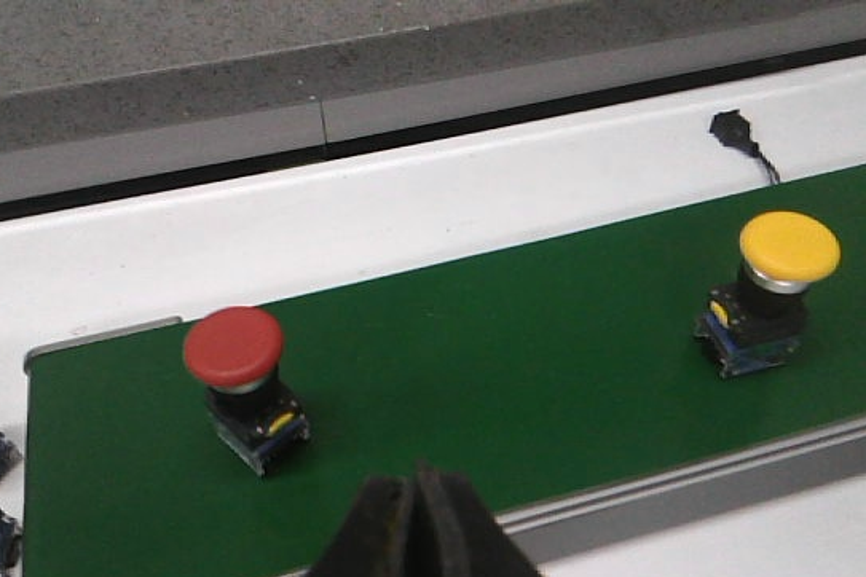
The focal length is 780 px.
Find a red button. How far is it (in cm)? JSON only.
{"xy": [233, 349], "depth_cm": 31.0}
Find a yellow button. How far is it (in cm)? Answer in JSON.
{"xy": [785, 246], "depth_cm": 32.9}
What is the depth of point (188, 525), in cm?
34.1
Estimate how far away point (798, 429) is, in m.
0.360
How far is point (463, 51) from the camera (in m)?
0.538
